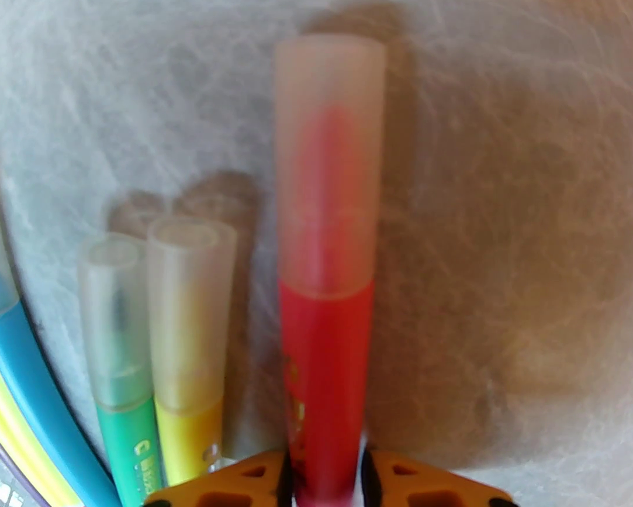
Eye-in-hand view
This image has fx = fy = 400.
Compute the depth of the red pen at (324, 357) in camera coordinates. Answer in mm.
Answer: roughly 61 millimeters
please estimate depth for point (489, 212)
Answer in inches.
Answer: roughly 2.4 inches
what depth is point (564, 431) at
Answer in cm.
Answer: roughly 8.1 centimeters
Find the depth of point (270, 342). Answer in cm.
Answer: roughly 7.6 centimeters
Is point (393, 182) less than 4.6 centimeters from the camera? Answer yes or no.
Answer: no
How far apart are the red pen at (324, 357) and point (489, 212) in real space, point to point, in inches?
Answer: roughly 1.4 inches
